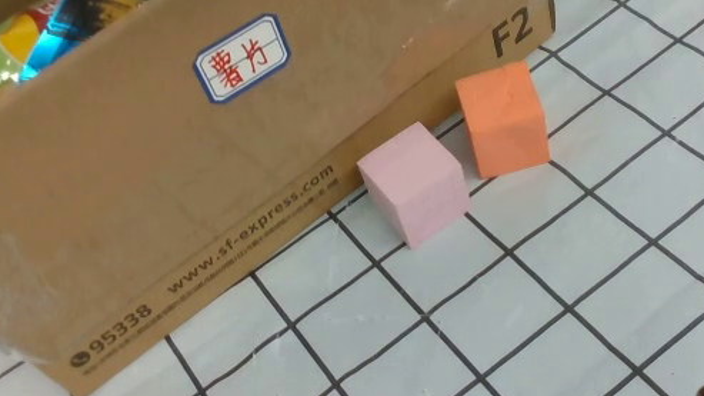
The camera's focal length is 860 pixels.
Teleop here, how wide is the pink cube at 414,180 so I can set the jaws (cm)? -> 4.3
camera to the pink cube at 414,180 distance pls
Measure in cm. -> 38.3
